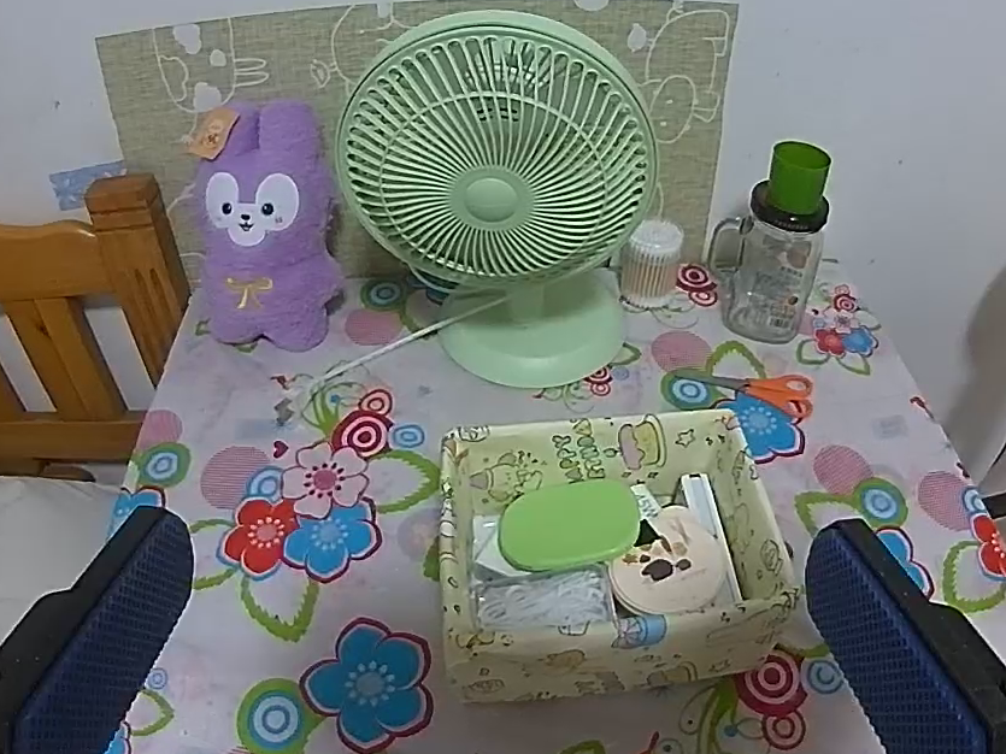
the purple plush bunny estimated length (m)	0.220
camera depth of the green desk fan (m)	0.452
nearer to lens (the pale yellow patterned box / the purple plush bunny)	pale yellow patterned box
